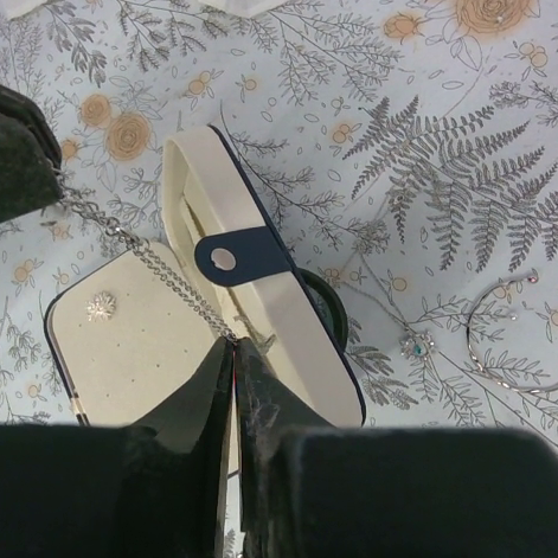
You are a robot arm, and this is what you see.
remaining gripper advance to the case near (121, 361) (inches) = 2.9
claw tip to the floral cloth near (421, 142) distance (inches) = 8.5
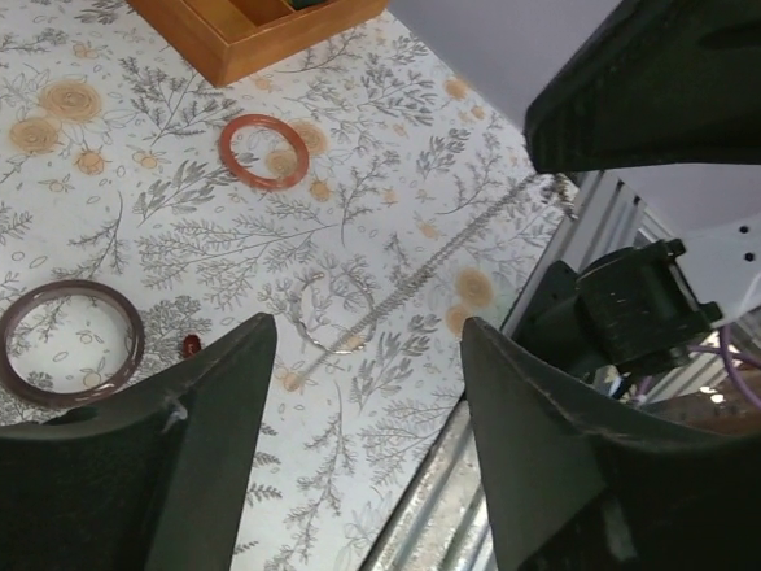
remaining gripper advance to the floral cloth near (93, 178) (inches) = 7.5
